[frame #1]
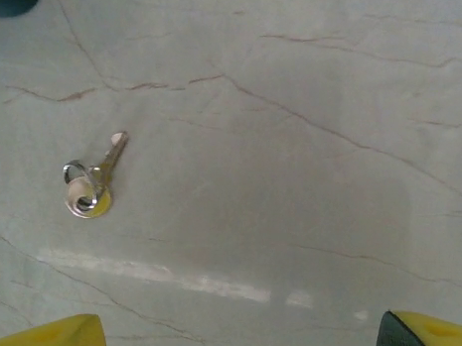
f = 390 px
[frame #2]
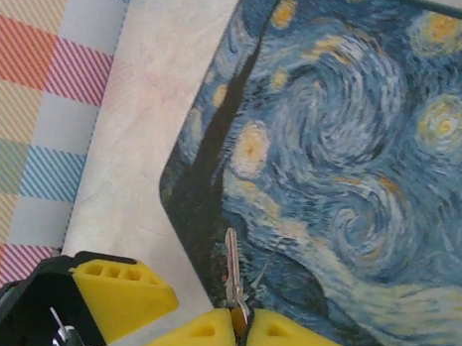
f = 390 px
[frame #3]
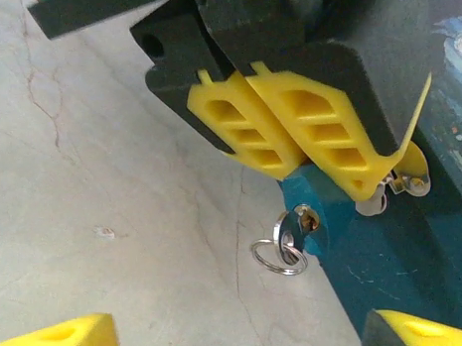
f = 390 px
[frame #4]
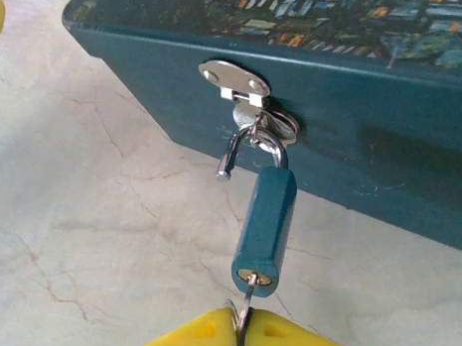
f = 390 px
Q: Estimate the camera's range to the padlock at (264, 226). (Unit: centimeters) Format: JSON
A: {"result_cm": 8.7}
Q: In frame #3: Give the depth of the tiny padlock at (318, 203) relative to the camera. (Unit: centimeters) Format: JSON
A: {"result_cm": 11.1}
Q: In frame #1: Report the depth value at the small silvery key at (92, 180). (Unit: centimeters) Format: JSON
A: {"result_cm": 12.4}
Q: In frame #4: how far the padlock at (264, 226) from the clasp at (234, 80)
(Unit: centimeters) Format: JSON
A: {"result_cm": 3.9}
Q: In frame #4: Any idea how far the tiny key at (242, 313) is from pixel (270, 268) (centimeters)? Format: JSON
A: {"result_cm": 1.2}
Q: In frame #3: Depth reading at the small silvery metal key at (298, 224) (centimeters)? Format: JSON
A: {"result_cm": 11.7}
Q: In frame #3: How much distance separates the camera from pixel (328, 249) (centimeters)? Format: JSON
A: {"result_cm": 11.5}
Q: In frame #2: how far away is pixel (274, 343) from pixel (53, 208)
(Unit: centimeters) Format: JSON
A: {"result_cm": 67.5}
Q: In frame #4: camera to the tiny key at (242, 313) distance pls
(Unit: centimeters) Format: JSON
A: {"result_cm": 8.5}
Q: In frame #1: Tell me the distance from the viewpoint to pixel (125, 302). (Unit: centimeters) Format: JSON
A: {"result_cm": 13.1}
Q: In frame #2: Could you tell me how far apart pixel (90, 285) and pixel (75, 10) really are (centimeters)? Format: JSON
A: {"result_cm": 51.6}
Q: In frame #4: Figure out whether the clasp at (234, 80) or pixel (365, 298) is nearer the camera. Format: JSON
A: {"result": "clasp at (234, 80)"}
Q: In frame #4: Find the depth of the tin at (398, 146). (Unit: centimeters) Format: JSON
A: {"result_cm": 8.8}
